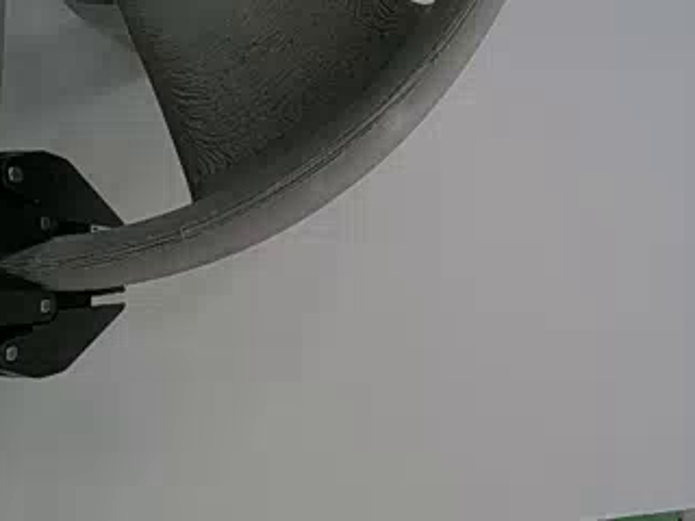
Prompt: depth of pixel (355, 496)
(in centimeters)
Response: The depth is 24.5 centimeters.

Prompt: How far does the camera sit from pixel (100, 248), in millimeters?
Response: It's about 105 millimeters away.

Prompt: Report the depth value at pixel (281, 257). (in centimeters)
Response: Roughly 24.8 centimeters.

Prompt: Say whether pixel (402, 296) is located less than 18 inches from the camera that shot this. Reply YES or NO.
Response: YES.

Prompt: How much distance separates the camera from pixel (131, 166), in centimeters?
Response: 24.5 centimeters from the camera.

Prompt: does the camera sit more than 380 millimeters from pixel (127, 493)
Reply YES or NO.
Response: NO.

